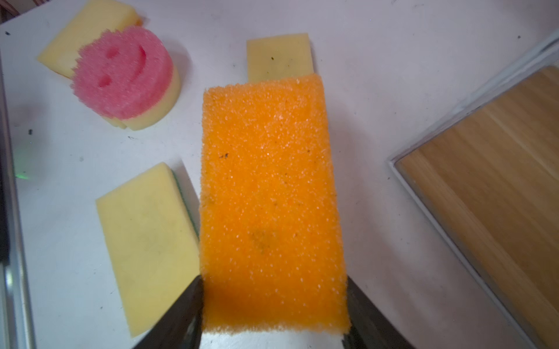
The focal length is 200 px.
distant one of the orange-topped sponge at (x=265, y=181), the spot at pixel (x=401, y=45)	The spot at pixel (x=401, y=45).
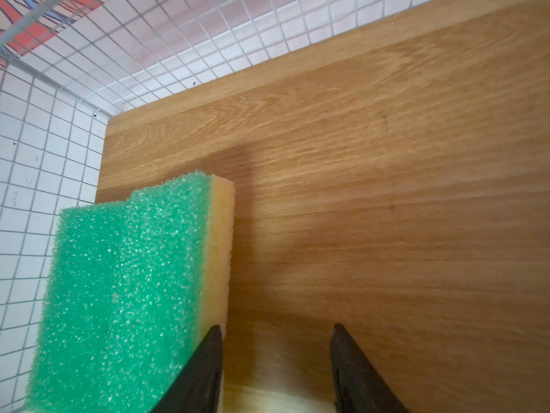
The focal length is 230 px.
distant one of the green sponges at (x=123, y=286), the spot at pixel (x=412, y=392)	The green sponges at (x=123, y=286).
